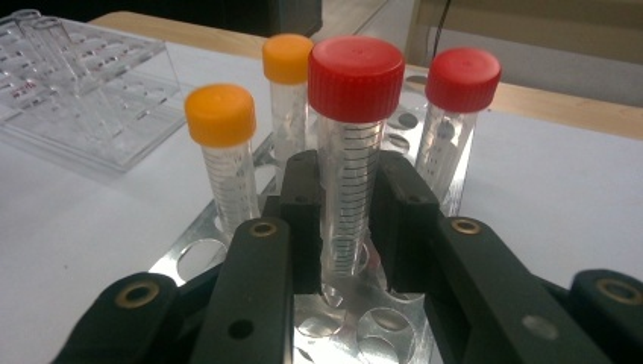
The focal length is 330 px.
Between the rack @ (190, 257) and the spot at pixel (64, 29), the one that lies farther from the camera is the spot at pixel (64, 29).
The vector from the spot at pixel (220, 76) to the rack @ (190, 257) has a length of 294 mm.
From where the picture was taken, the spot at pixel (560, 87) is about 1686 mm away.
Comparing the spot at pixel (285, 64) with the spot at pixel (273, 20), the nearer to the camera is the spot at pixel (285, 64).
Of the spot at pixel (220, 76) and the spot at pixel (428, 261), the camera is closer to the spot at pixel (428, 261).
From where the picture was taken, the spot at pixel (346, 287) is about 93 mm away.
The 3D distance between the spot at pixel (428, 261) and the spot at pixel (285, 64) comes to 85 mm.
